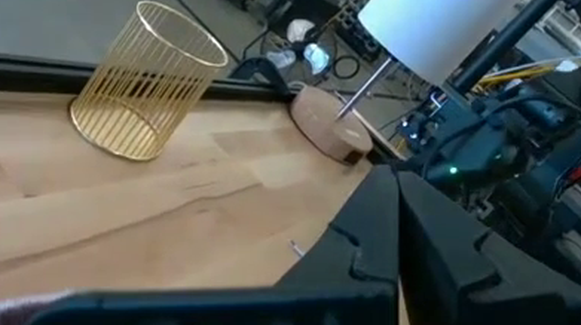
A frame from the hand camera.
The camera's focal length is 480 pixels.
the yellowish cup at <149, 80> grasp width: 73 millimetres
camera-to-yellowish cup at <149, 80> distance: 358 millimetres
